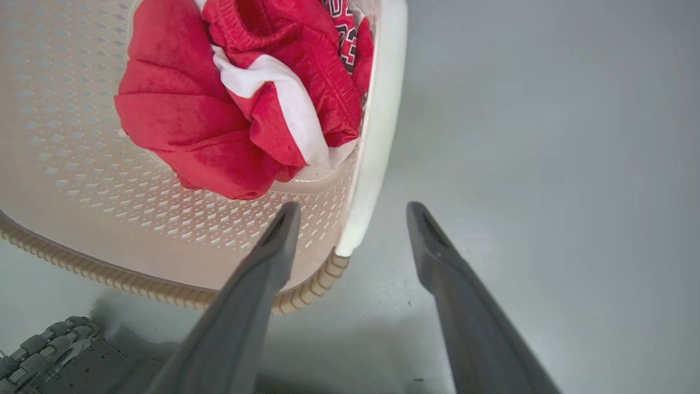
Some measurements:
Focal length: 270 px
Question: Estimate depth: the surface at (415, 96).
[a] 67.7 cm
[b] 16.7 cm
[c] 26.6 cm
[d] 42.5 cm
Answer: c

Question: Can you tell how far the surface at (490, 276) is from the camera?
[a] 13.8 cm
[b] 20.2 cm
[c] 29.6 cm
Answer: c

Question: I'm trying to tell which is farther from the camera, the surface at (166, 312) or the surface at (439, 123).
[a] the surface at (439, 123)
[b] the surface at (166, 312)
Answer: b

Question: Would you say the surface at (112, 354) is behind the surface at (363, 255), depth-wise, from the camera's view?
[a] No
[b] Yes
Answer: b

